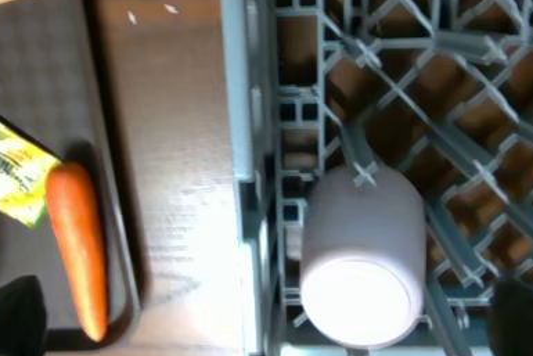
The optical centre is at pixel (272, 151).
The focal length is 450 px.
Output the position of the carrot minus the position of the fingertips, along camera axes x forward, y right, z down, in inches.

7.7, -5.1, 0.0

